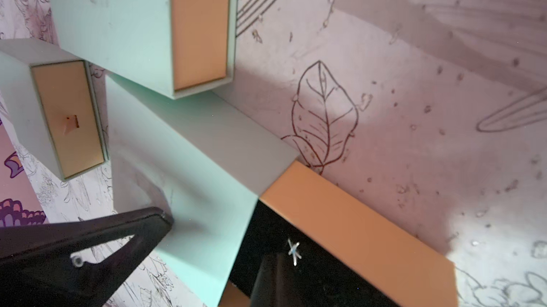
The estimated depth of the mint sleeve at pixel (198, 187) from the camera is 10.3 centimeters.
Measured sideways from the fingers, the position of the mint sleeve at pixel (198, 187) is 3.4 centimeters left.
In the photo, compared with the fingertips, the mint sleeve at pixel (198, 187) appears higher.
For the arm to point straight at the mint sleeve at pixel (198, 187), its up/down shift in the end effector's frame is 2.1 centimeters up.
